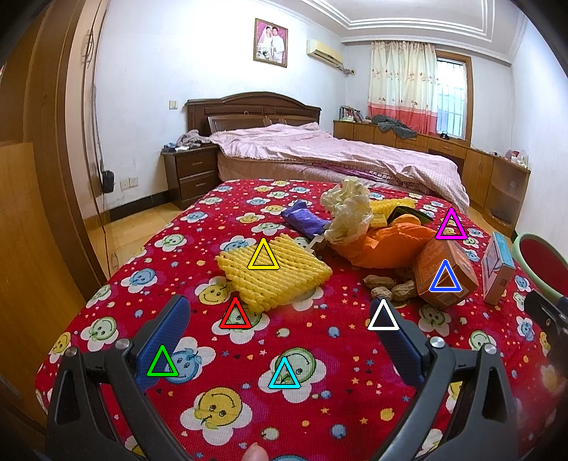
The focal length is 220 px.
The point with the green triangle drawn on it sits 0.070 m from the camera.
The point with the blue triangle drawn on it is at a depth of 0.129 m.
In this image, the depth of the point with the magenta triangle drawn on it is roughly 0.313 m.
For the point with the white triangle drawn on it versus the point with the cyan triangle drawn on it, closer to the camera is the point with the white triangle drawn on it.
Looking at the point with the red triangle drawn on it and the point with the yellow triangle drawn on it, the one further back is the point with the yellow triangle drawn on it.
